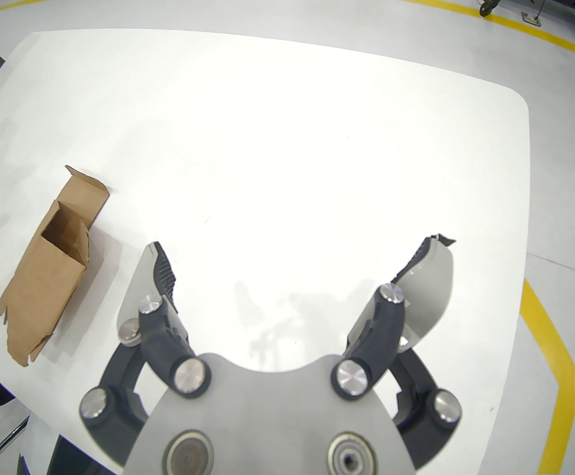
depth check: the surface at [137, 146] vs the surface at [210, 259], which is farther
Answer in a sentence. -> Depth comparison of the surface at [137, 146] and the surface at [210, 259]: the farther is the surface at [137, 146].
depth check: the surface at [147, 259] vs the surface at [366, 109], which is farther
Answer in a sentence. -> Depth comparison of the surface at [147, 259] and the surface at [366, 109]: the farther is the surface at [366, 109].
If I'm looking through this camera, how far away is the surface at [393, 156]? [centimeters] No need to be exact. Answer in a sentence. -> The camera sees the surface at [393, 156] at a depth of 25 cm.
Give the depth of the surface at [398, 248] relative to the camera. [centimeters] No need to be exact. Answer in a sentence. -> Measured from the camera, the surface at [398, 248] is 23 cm away.
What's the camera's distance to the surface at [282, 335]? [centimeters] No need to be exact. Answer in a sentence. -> The surface at [282, 335] has a depth from the camera of 23 cm.
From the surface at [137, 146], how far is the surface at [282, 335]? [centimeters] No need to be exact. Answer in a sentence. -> From the surface at [137, 146] to the surface at [282, 335] it is 32 cm.
